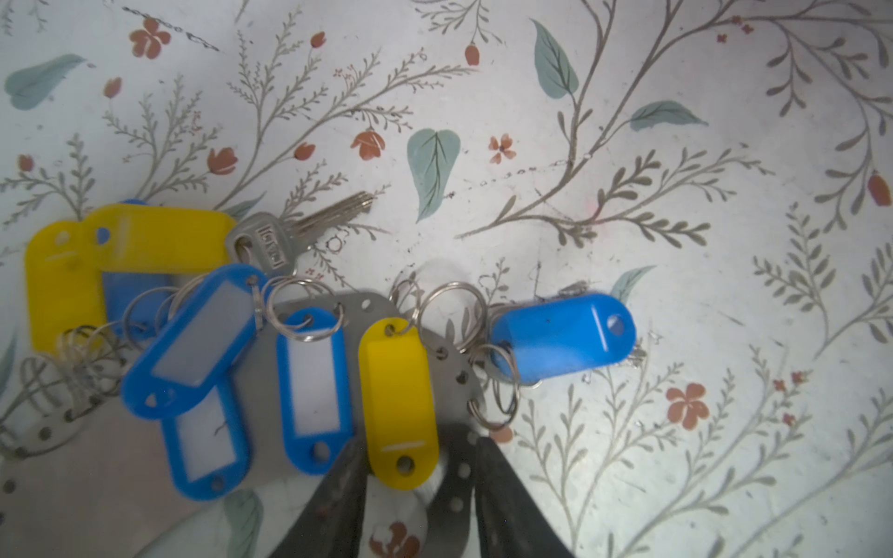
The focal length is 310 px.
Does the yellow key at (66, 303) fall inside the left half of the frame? Yes.
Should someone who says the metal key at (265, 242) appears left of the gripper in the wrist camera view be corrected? No.
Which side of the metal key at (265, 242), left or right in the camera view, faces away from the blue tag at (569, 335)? Left.
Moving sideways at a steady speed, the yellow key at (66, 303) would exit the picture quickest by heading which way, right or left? Left.
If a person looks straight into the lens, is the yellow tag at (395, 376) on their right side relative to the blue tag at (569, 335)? Yes.
